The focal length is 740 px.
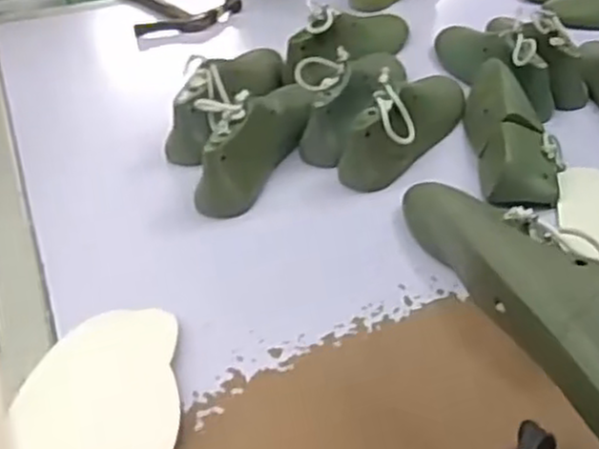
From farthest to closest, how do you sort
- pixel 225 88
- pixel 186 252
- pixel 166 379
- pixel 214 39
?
1. pixel 214 39
2. pixel 225 88
3. pixel 186 252
4. pixel 166 379

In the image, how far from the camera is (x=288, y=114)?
0.86m

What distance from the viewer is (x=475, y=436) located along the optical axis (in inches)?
21.03

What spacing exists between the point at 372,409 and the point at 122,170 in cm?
44.8

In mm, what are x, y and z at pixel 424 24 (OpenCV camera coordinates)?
(218, -351, 1269)

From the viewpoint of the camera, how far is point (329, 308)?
67.1 centimetres

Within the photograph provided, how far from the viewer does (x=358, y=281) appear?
69.9 cm

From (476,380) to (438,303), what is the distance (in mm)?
97

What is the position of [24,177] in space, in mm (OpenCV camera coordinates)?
(-292, -54, 880)

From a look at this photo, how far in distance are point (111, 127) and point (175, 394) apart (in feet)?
1.52

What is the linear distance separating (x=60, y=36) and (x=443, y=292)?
0.77 metres

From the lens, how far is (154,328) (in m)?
0.65

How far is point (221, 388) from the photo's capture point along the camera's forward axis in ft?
2.01

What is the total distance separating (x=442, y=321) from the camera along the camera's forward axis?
64.1 centimetres

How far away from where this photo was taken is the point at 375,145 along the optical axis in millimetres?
784

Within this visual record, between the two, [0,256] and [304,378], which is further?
[0,256]

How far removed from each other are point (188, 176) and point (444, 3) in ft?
2.13

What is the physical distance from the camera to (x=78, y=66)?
3.579 ft

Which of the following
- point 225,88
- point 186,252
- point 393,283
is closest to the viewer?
point 393,283

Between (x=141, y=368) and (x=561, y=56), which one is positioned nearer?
(x=141, y=368)

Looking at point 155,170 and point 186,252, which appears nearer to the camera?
point 186,252

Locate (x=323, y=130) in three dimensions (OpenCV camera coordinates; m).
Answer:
(0.028, -0.105, 0.826)

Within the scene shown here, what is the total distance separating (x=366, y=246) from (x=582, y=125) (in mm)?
399
